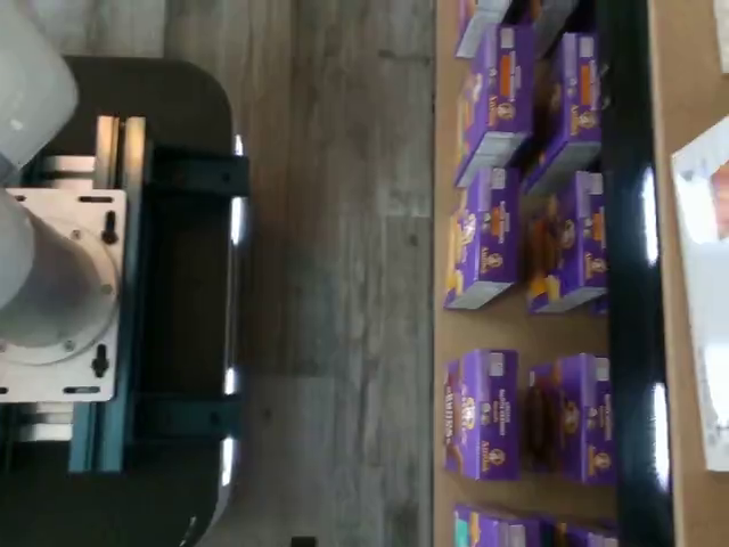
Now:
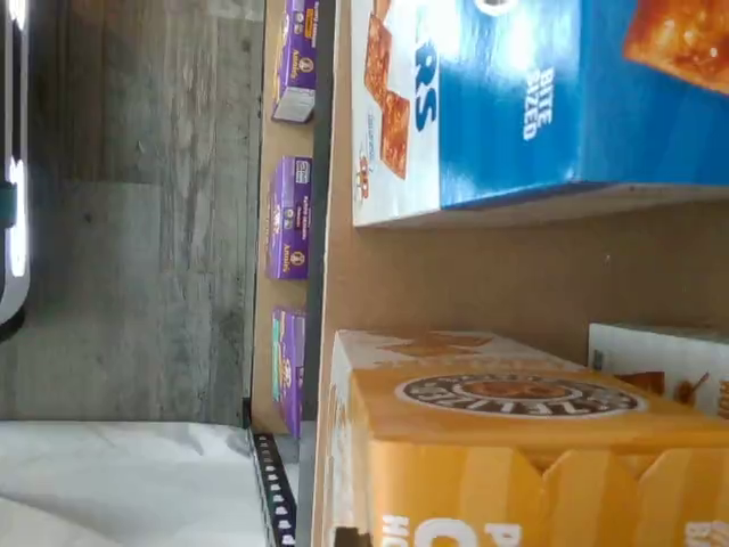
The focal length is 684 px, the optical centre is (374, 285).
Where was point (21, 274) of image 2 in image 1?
[226, 482]
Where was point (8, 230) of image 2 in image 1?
[222, 442]
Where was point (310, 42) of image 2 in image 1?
[497, 238]
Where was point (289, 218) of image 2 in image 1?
[486, 412]
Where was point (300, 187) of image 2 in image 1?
[494, 380]
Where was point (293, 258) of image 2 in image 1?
[492, 456]
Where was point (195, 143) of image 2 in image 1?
[367, 334]
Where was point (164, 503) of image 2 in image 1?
out of view
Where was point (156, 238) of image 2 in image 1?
[330, 431]
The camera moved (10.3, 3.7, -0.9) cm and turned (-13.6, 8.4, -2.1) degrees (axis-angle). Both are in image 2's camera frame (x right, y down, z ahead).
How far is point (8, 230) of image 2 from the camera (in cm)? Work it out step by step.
Match in image 1: (222, 442)
Lens distortion: small
Corrected for the turn = (222, 442) rotated by (13.6, -8.4, 2.1) degrees = (114, 272)
Parallax in x = 114 − 8 = 106 px
Pixels from centre = 114 − 374 = -260 px
Depth = (focal length × move right − pixels from centre × move ahead) ÷ parallax = (684 × 10.3 − (-260) × (-0.9)) ÷ 106 = (7045.2 − 234) ÷ 106 = 6811.2 ÷ 106 = 64.3 cm
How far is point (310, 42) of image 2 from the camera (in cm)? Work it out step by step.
Match in image 1: (497, 238)
Lens distortion: small
Corrected for the turn = (497, 238) rotated by (13.6, -8.4, 2.1) degrees = (403, 74)
Parallax in x = 403 − 310 = 93 px
Pixels from centre = 403 − 374 = 29 px
Depth = (focal length × move right − pixels from centre × move ahead) ÷ parallax = (684 × 10.3 − 29 × (-0.9)) ÷ 93 = (7045.2 − (-26.1)) ÷ 93 = 7071.3 ÷ 93 = 76.0 cm
